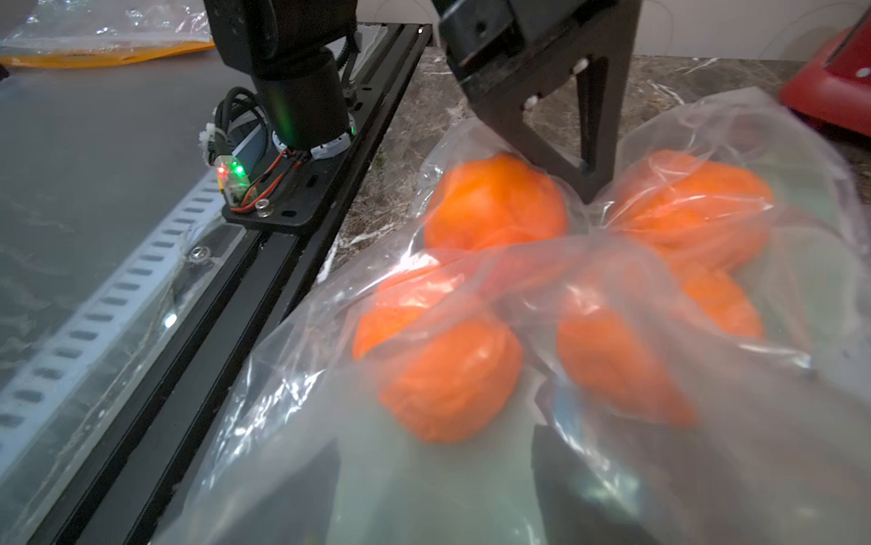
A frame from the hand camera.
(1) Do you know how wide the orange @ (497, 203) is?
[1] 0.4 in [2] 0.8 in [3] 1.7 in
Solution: 3
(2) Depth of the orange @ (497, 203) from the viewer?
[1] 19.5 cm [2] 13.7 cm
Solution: 2
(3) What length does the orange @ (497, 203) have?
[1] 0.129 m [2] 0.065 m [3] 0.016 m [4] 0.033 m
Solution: 2
